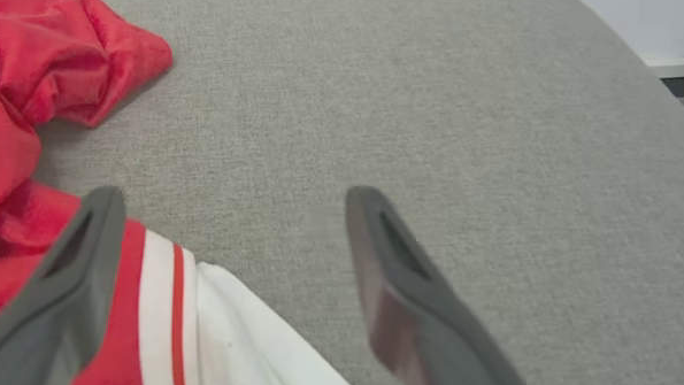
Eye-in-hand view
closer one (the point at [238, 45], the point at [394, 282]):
The point at [394, 282].
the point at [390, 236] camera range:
9.6 cm.
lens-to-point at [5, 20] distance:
23.3 cm.
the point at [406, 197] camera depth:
26.6 cm.
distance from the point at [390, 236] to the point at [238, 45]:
25.7 cm.
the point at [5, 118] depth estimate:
20.8 cm.
